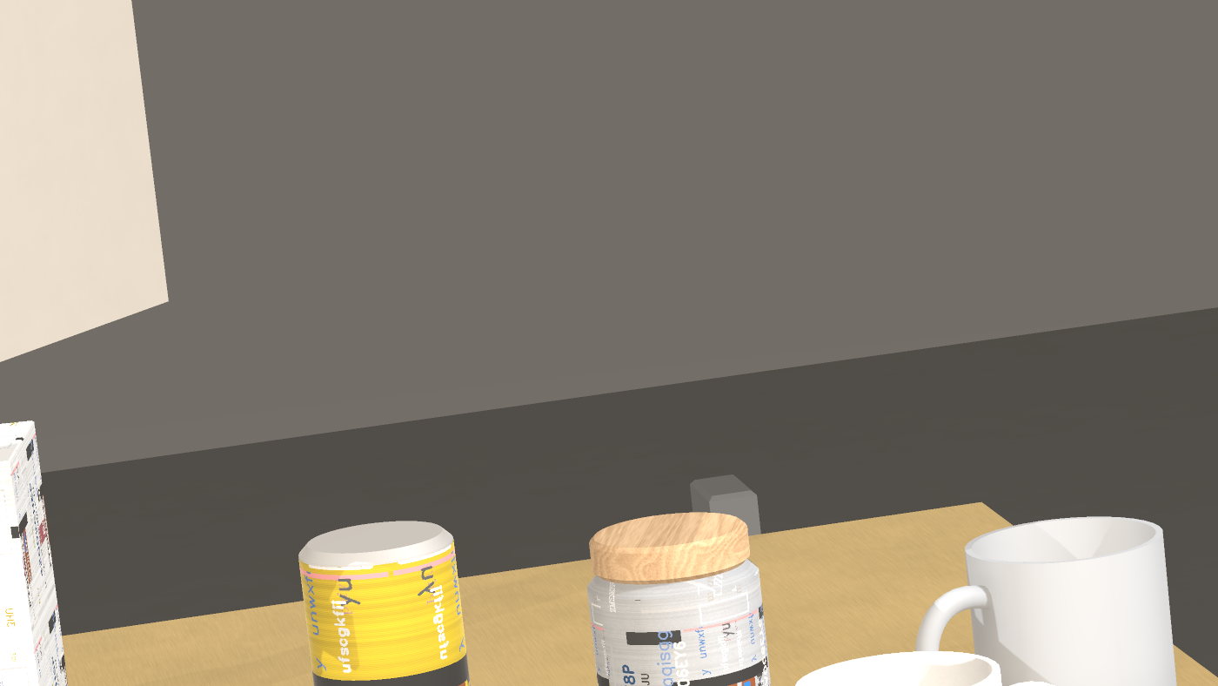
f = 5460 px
camera to the spot at (678, 507) distance pls
Options: 6.03m | 2.87m
6.03m
does the spot at (674, 521) exceed 3m in distance from the camera
Options: Yes | No
No
The jar at (677, 603) or the spot at (201, 601), farther from camera?
Options: the jar at (677, 603) | the spot at (201, 601)
the spot at (201, 601)
Could you work out the distance between the spot at (678, 507) and the jar at (677, 603)?
Options: 1.07m | 2.04m | 3.87m
3.87m
Does the gap between the lens and the spot at (2, 655) exceed 1.3m?
Options: Yes | No
Yes
camera to the spot at (1088, 640) distance pls
Options: 5.59m | 2.30m | 3.58m
2.30m
For this photo, is the spot at (161, 676) or the spot at (371, 669) closer to the camera?
Options: the spot at (161, 676) | the spot at (371, 669)
the spot at (371, 669)
